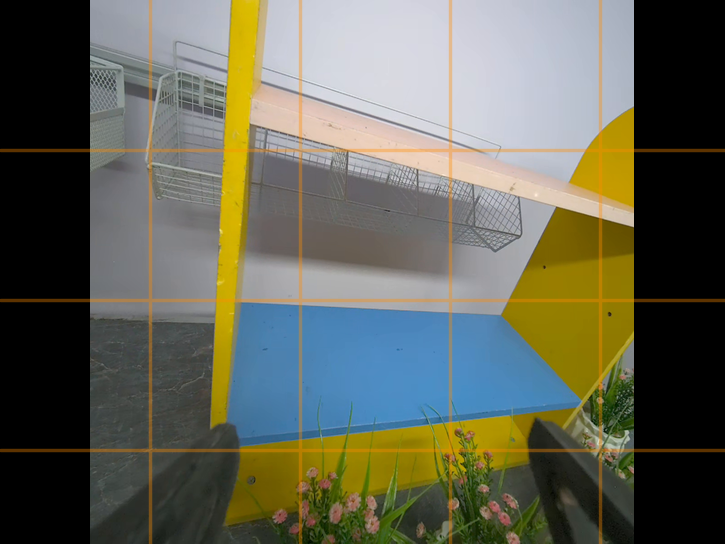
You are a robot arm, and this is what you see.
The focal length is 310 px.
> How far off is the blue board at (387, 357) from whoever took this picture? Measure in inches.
16.8 inches.
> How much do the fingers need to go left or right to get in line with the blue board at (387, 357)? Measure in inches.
0.5 inches right.
